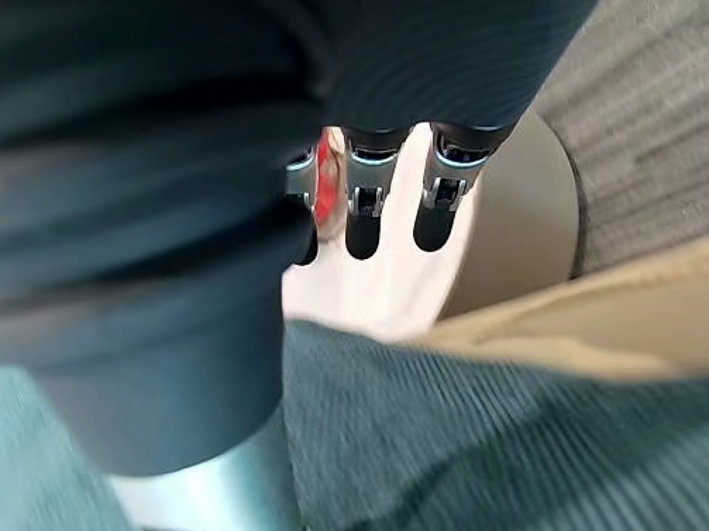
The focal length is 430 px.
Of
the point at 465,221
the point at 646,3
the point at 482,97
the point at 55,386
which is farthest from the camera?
the point at 646,3

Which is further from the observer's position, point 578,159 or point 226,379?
point 578,159

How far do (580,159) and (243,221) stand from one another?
2.354 feet

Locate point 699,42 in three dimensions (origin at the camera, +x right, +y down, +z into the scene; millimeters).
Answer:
(431, -278, 569)

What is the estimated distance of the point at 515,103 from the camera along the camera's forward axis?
0.298ft

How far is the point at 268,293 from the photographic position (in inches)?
2.43

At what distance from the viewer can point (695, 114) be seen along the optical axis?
0.560m

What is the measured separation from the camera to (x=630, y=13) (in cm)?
64.1

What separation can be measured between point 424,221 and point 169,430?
132 mm

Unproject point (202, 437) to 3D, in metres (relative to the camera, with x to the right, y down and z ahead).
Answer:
(-0.022, 0.025, 0.060)

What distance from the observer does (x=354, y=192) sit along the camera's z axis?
15.9 cm

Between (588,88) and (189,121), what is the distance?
0.767 meters

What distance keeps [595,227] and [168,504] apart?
0.686 metres

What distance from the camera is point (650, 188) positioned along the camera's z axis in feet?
1.921

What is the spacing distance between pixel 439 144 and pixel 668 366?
9.1 centimetres

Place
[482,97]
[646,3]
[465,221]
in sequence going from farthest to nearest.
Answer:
1. [646,3]
2. [465,221]
3. [482,97]

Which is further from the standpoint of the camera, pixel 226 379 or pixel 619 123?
pixel 619 123

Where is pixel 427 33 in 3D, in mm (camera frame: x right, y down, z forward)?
(10, -33, 65)

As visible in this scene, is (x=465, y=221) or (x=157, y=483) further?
(x=465, y=221)

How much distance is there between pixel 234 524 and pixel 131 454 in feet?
0.071

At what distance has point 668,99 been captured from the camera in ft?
1.926

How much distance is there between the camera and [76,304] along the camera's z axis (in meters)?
0.049

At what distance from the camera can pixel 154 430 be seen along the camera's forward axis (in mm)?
57
